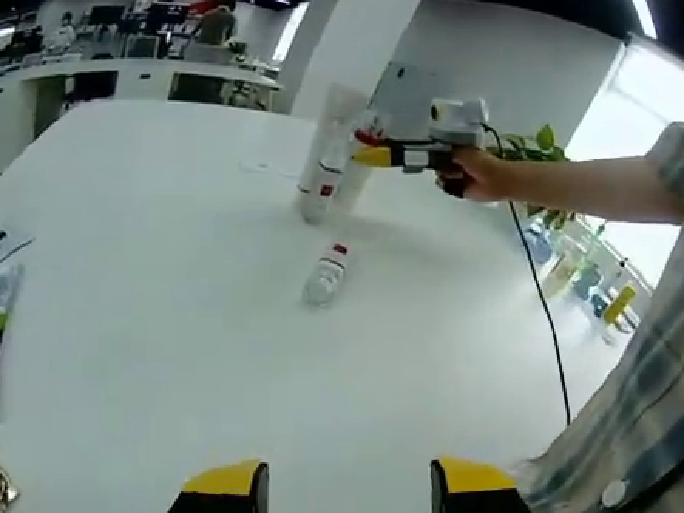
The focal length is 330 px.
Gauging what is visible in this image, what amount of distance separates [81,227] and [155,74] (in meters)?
2.07

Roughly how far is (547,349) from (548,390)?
0.10m

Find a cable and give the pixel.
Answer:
[547, 314]

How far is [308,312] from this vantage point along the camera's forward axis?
0.29m

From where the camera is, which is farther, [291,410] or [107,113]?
[107,113]

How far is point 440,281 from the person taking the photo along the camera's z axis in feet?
1.46

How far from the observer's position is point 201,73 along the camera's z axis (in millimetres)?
1928

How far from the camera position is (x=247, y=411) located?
0.627ft

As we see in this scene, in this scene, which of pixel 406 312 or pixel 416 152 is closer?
pixel 406 312

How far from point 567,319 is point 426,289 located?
0.42m

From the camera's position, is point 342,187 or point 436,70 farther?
point 436,70

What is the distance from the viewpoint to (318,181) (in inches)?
16.13

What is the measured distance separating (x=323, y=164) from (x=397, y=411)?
29.8cm

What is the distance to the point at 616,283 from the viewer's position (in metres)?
1.09

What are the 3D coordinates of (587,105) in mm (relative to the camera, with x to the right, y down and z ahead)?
(1846, -1275, 1793)

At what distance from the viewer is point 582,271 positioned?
0.76 meters

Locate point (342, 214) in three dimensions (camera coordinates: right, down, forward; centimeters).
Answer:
(0.0, -6.6, 50.3)

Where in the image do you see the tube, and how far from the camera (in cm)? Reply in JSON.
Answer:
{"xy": [328, 156], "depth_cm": 39.9}

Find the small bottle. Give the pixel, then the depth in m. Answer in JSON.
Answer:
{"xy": [328, 274], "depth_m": 0.310}

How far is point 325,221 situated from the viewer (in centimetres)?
46.2
